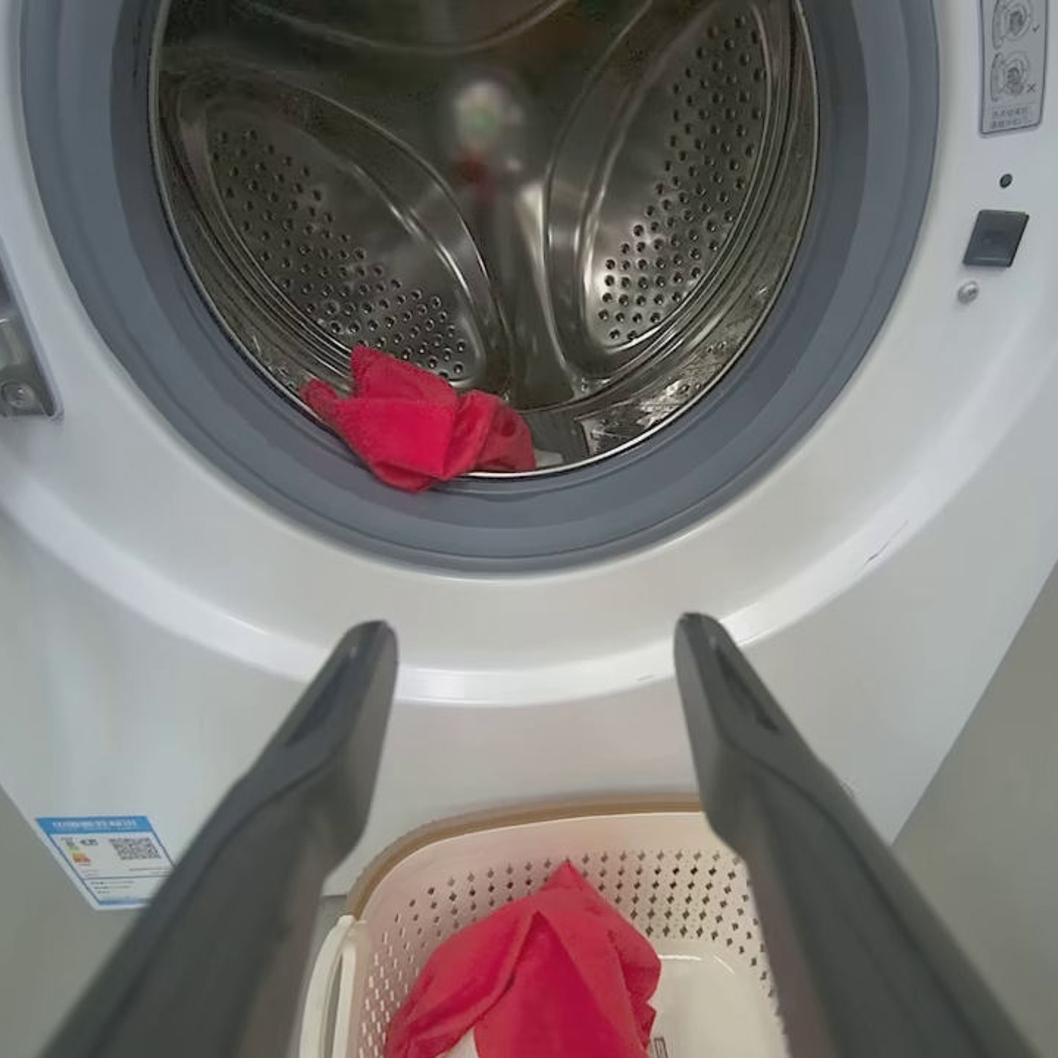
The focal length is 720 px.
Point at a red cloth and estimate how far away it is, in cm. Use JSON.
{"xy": [541, 974], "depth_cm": 45.2}
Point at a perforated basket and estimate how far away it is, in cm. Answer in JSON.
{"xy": [647, 850], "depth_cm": 47.3}
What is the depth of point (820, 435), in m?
0.342
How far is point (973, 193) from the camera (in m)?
0.274
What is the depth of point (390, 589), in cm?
36.8
